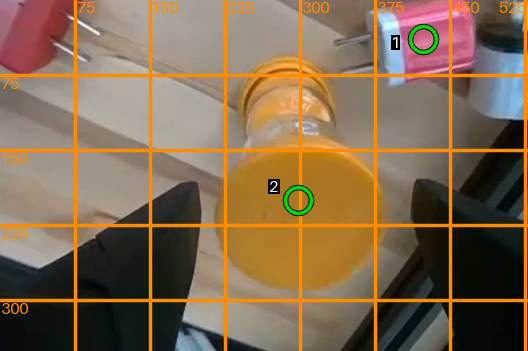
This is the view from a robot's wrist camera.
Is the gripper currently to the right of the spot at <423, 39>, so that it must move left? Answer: nope
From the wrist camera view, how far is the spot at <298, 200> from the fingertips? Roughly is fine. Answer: 7mm
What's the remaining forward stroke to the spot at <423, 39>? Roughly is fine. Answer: 69mm
